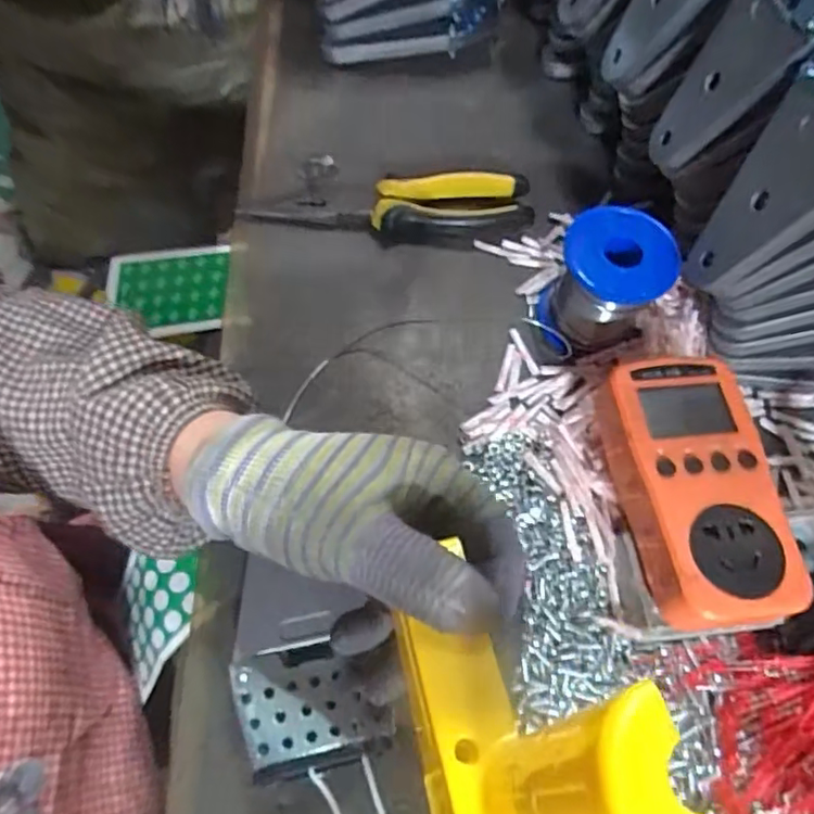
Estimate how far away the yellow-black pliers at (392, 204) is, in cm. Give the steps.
Edge pixels: (238, 217), (530, 189)
Real size across the line of sight ≈ 19.4 cm
Apparent size = √((530 − 238)² + (217 − 189)²) = 293 px
Focal length ≈ 620 px
Distance = focal length × real size ÷ apparent size = 620 × 19.4 ÷ 293 = 41.1 cm
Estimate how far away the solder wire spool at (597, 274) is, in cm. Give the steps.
Edge pixels: (600, 205), (600, 350)
Real size across the line of sight ≈ 8.3 cm
Apparent size = 350 − 205 = 145 px
Distance = focal length × real size ÷ apparent size = 620 × 8.3 ÷ 145 = 35.5 cm
